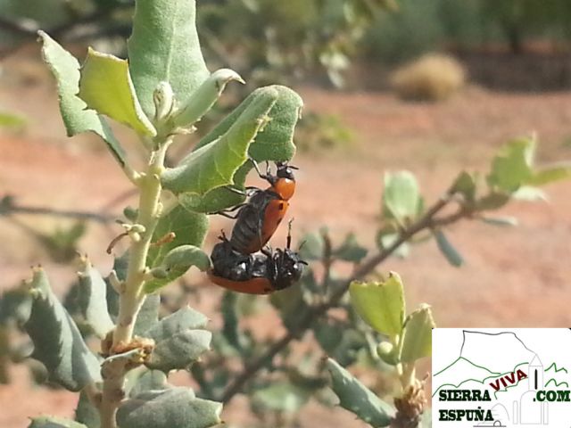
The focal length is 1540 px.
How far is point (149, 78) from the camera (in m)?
0.165
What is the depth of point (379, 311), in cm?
17.3
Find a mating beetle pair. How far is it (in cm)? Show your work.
Location: (254, 240)
Edges: (244, 292), (280, 162)
Span in the image = √((280 − 244)² + (292 − 162)²) = 135 px
Actual span ≈ 1.6 cm
Distance = focal length × actual span ÷ span in the image = 1540 × 1.6 ÷ 135 = 18.3 cm
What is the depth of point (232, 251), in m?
0.178
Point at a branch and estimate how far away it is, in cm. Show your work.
Location: (343, 290)
Edges: (221, 397), (451, 201)
Span in the image = √((451 − 221)² + (397 − 201)²) = 302 px
Actual span ≈ 5.1 cm
Distance = focal length × actual span ÷ span in the image = 1540 × 5.1 ÷ 302 = 26.0 cm
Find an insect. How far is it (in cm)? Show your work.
Location: (254, 268)
Edges: (212, 267), (302, 270)
Span in the image = √((302 − 212)² + (270 − 267)²) = 90 px
Actual span ≈ 1.1 cm
Distance = focal length × actual span ÷ span in the image = 1540 × 1.1 ÷ 90 = 18.8 cm
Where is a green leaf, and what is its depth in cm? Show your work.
Location: (71, 101)
Edges: (39, 31), (121, 165)
Span in the image = √((121 − 39)² + (165 − 31)²) = 157 px
Actual span ≈ 1.6 cm
Distance = focal length × actual span ÷ span in the image = 1540 × 1.6 ÷ 157 = 15.7 cm
